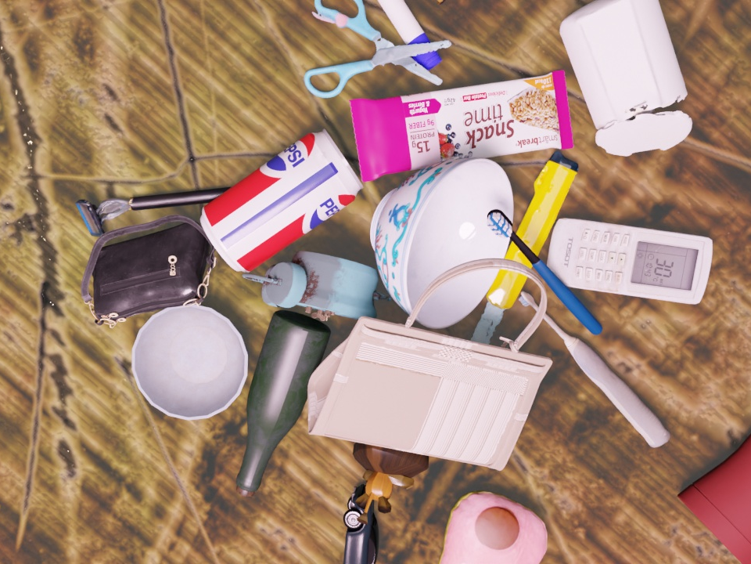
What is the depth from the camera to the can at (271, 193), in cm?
62.6
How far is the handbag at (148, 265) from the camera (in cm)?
63.3
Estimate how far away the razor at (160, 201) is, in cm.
66.1
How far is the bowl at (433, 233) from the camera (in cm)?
60.8
